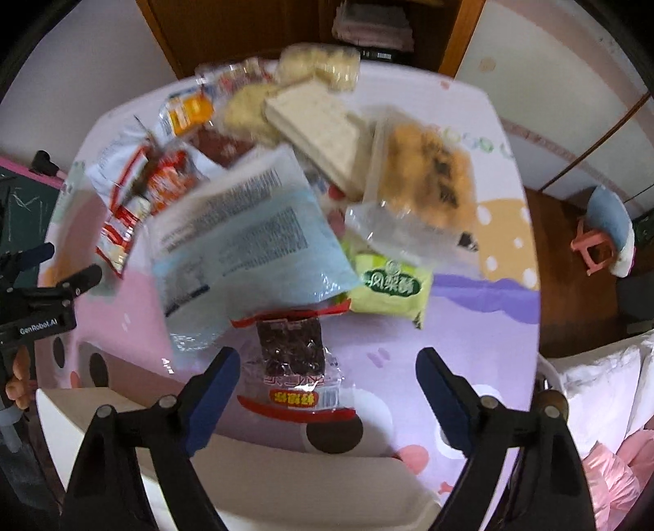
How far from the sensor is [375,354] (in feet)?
0.544

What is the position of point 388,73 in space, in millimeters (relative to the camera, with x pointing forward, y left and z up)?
(216, -73, 250)

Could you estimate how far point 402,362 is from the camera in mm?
164

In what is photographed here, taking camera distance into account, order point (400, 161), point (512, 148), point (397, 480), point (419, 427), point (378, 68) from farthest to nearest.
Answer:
1. point (512, 148)
2. point (378, 68)
3. point (419, 427)
4. point (400, 161)
5. point (397, 480)

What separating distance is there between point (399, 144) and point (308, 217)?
0.246 feet

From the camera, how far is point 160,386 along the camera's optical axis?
0.537ft

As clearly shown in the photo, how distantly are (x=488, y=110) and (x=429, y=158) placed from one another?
20.3 centimetres

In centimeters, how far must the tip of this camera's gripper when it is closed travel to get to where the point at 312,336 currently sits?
1.9

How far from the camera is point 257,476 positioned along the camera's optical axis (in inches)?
3.74

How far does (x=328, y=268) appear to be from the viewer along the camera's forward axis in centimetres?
14.9

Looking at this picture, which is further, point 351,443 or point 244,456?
point 351,443

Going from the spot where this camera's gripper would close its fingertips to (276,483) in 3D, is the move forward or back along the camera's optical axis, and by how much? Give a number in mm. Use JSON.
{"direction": "back", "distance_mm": 38}

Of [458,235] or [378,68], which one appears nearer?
[458,235]

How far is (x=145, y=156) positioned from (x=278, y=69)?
170 mm

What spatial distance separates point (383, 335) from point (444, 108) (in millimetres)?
248

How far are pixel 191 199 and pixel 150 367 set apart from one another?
0.146m

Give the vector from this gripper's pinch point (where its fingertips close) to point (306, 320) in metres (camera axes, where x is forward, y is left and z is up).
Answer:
(0.014, 0.014, 0.014)

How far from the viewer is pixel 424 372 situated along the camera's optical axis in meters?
0.100

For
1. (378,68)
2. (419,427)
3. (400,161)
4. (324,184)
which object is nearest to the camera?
(400,161)

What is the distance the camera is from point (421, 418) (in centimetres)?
15.6

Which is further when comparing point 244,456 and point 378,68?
point 378,68

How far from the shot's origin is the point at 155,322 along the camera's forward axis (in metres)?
0.173

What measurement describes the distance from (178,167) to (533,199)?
1434mm

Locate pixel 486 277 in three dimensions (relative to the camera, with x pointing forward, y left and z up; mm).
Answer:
(173, -128, 3)

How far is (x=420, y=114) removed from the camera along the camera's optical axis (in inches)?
7.99

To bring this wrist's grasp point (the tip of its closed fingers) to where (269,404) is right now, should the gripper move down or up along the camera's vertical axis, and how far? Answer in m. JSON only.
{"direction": "down", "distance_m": 0.049}

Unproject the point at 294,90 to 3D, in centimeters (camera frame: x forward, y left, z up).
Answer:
(15.5, 2.7, 15.2)
